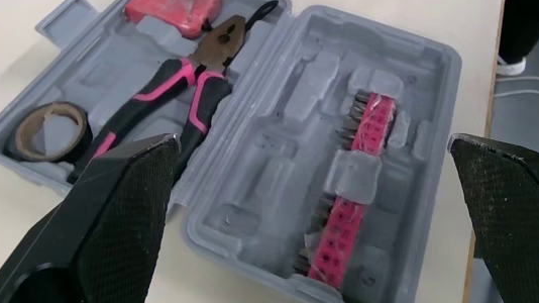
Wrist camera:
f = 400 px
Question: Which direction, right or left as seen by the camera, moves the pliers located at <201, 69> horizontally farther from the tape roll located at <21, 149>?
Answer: right

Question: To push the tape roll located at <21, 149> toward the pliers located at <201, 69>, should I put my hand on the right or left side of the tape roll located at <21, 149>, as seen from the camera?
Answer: left

